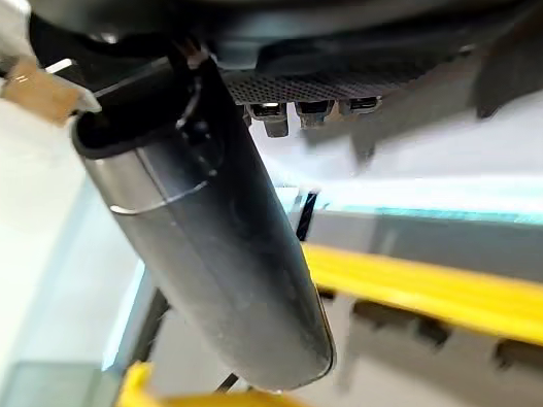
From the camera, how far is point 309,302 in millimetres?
62

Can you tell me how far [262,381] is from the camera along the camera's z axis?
6.5 cm

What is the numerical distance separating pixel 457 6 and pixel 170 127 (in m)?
0.045

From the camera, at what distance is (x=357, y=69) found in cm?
6.2

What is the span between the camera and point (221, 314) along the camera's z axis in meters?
0.054

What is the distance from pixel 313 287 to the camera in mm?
65

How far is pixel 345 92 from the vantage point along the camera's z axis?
77 mm

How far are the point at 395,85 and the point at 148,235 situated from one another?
0.064 metres

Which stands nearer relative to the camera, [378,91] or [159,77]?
[159,77]

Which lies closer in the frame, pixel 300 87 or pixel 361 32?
pixel 361 32

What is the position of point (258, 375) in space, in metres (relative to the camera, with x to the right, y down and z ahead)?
(-0.003, 0.035, 0.063)

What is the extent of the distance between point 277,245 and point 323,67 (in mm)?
34

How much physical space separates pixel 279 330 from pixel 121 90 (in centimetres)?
4.7

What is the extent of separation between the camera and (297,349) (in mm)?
62

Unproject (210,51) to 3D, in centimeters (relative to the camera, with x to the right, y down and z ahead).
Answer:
(-1.0, -2.4, 5.1)

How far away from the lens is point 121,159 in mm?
42

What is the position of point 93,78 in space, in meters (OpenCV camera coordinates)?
(-0.025, -0.017, 0.045)

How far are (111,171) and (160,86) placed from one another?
0.014m

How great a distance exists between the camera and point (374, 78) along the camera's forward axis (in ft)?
0.223
